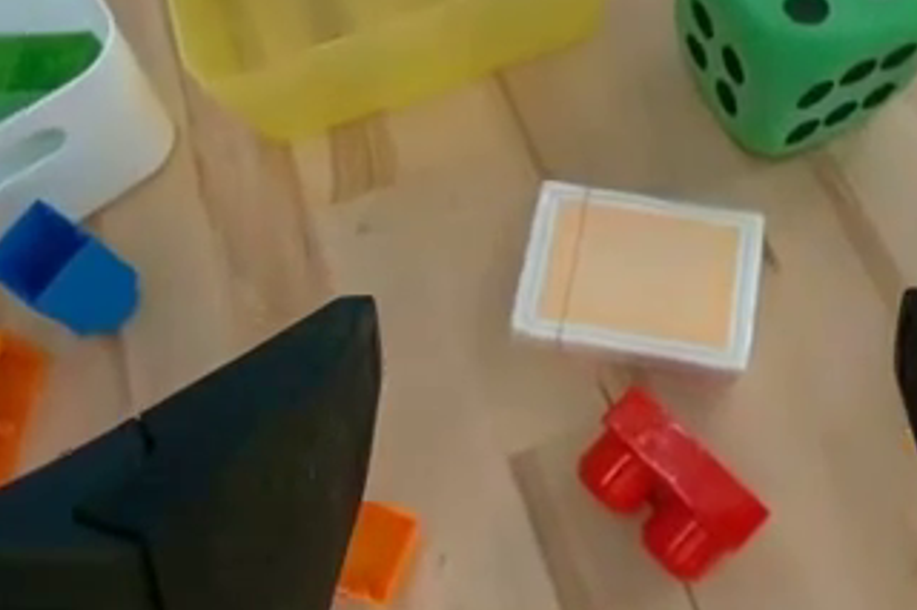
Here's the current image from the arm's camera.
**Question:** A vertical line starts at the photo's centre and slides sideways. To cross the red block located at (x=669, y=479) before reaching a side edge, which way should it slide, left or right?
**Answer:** right

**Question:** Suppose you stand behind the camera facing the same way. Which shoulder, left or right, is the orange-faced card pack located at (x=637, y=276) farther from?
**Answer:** left

